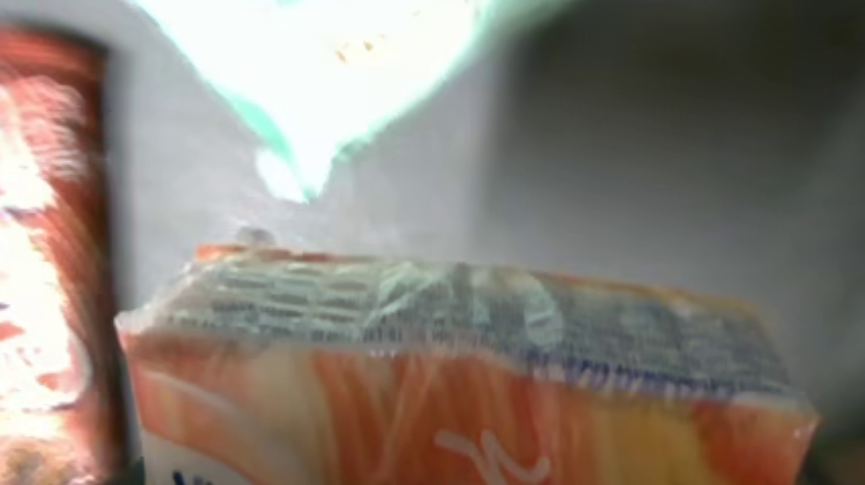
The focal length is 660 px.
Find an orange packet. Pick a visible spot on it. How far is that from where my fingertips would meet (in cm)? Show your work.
Where the fingertips would meet: at (431, 471), depth ≈ 9.5 cm
Orange packet: at (443, 433), depth ≈ 6.6 cm
Ahead = object depth - fingertip depth = 6.6 - 9.5 = -2.9 cm
Right of the fingertips ≈ 0.2 cm
Down from the fingertips ≈ -1.4 cm
Distance = sqrt(ahead^2 + right^2 + down^2) = sqrt((-2.9)^2 + 0.2^2 + (-1.4)^2) = 3.2 cm
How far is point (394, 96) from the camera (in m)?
0.146
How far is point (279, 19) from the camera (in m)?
0.140
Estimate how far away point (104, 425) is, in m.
0.195
